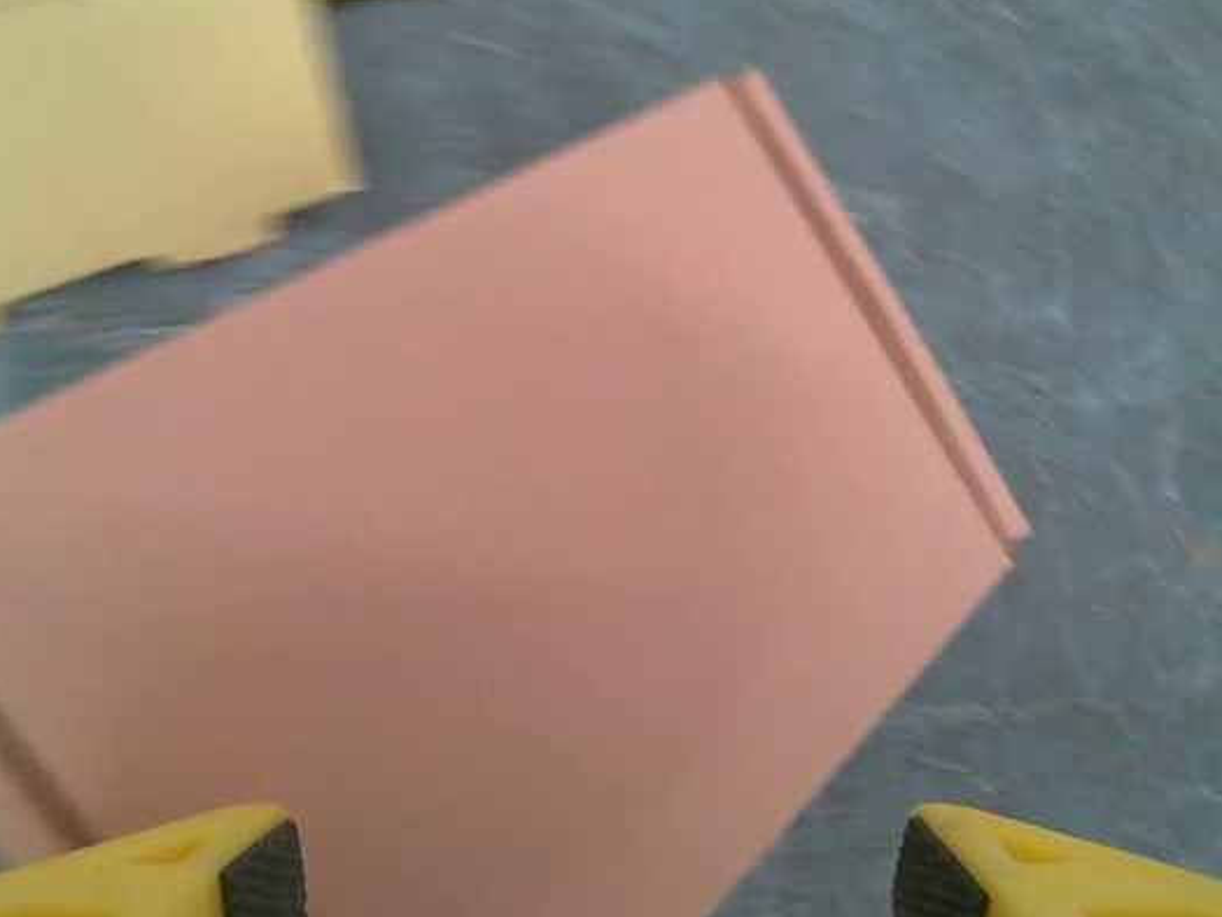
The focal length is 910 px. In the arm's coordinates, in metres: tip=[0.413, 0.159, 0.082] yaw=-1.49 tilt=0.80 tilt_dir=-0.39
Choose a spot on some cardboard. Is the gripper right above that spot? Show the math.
Cardboard: pixel (52, 108)
Going straight down, the gripper lands at: (430, 800)
Error right in the image ≈ -0.065 m
Error up in the image ≈ 0.096 m
Image right, in the arm's axes = (cos(yaw), sin(yaw)) = (cos(-1.49), sin(-1.49)) = (0.081, -0.997)
Image up, in the arm's axes = (-sin(yaw), cos(yaw)) = (0.997, 0.081)
Move = error right × image right + error up × image up = -0.065 × (0.081, -0.997) + 0.096 × (0.997, 0.081) = (0.090, 0.073) m
Goal = tip + move = (0.413, 0.159) + (0.090, 0.073) = (0.503, 0.232) m
Length of the move = √(0.090² + 0.073²) = 0.116 m
Lined up (within 0.02 m)? 0.116 ≥ 0.02, so no
